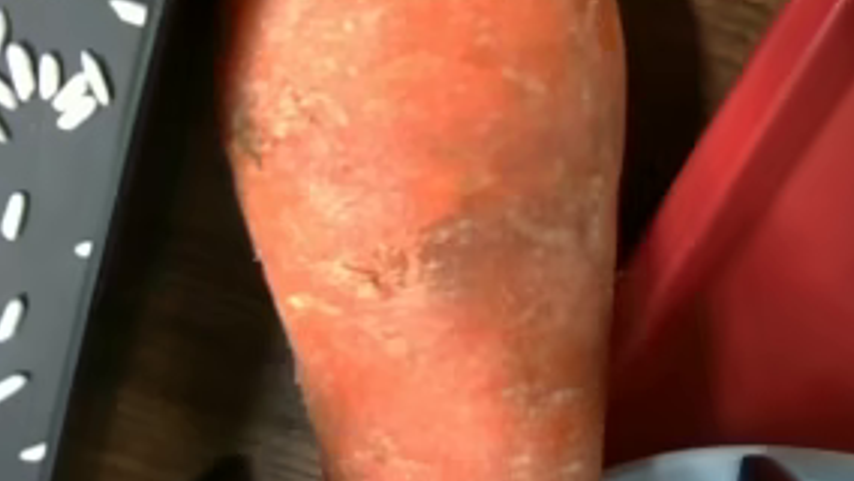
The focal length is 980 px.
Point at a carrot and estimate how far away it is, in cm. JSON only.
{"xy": [425, 34], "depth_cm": 7.9}
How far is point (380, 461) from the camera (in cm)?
8.9
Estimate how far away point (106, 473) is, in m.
0.143
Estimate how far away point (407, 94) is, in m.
0.079
